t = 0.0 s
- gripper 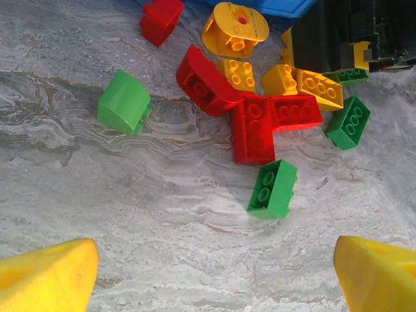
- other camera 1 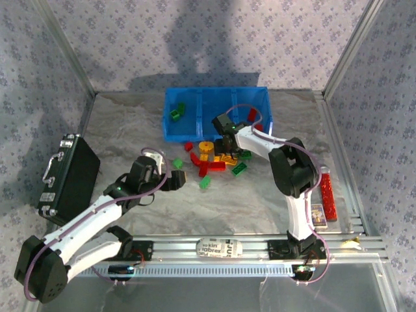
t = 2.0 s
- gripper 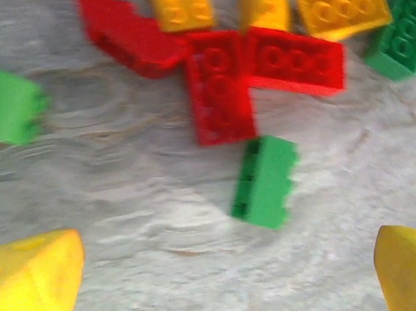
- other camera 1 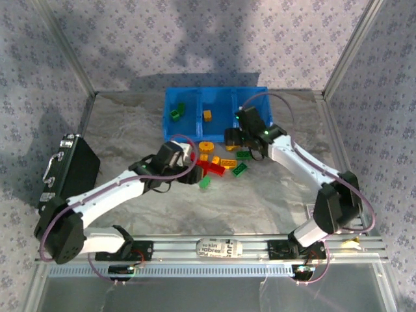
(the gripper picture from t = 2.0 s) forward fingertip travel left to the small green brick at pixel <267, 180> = 83 mm
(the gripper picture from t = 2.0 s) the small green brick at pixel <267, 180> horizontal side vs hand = right
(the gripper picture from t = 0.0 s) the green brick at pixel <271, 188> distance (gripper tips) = 139 mm
